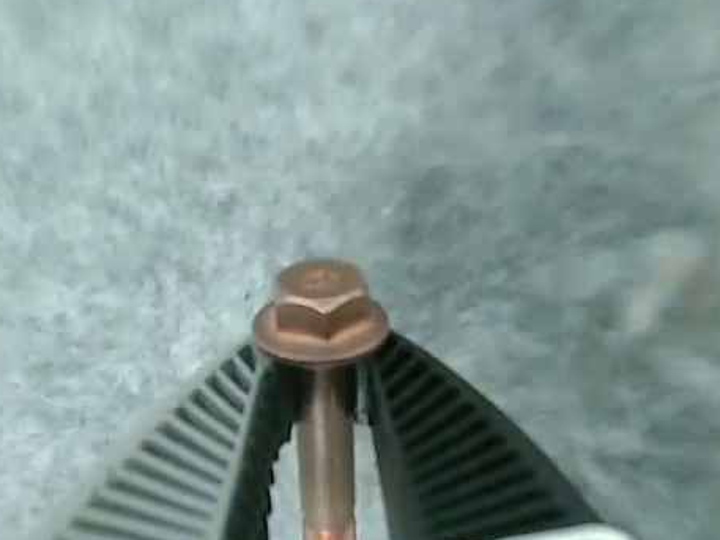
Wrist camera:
The camera sees the spot at (x=197, y=196) at a depth of 0.167m.
The depth of the spot at (x=504, y=276) is 0.166m.
The spot at (x=681, y=247) is at a depth of 0.166m.
The difference in camera distance, the spot at (x=180, y=287) minus the spot at (x=397, y=443), is 0.071m.
The spot at (x=337, y=87) has a depth from the camera of 0.163m.
Measured from the camera, the spot at (x=549, y=7) is 0.162m away.
Measured point to point, the spot at (x=397, y=443) and the spot at (x=504, y=276) are 0.076m apart.
Going straight from the spot at (x=197, y=196) to the spot at (x=681, y=247) covers 0.114m.
